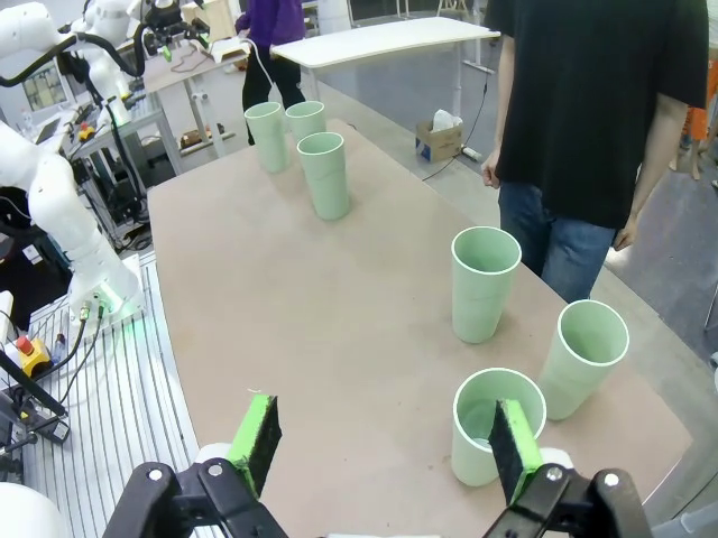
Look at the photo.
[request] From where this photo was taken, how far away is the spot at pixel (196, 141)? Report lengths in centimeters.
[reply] The depth is 323.0 cm.
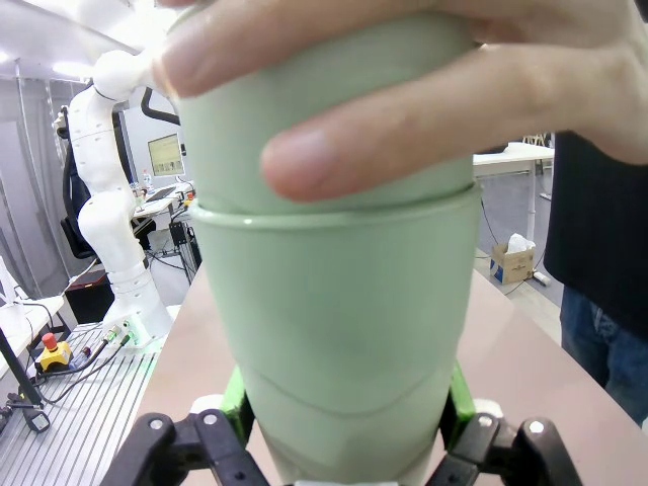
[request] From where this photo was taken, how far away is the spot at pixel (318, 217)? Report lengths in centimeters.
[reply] The depth is 6.2 cm.
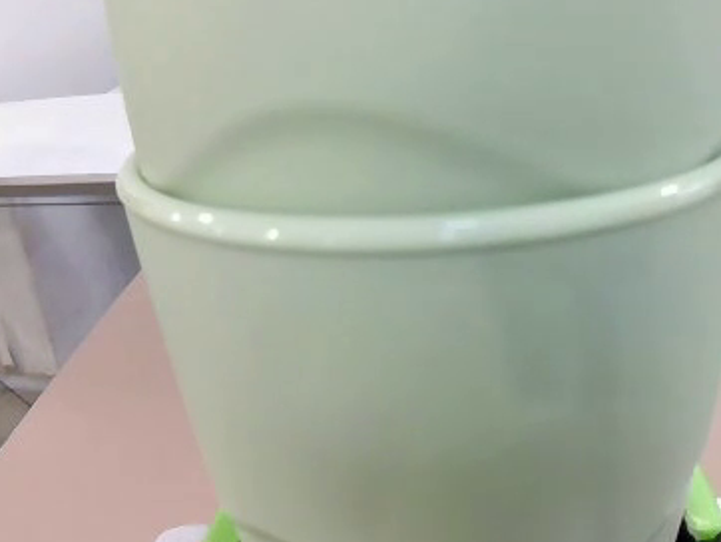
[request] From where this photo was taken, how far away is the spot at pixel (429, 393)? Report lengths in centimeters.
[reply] The depth is 6.6 cm.
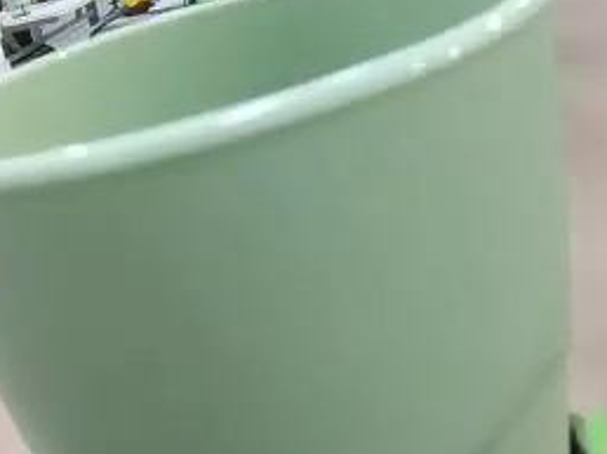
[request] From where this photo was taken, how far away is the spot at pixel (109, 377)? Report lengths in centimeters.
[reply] The depth is 7.2 cm.
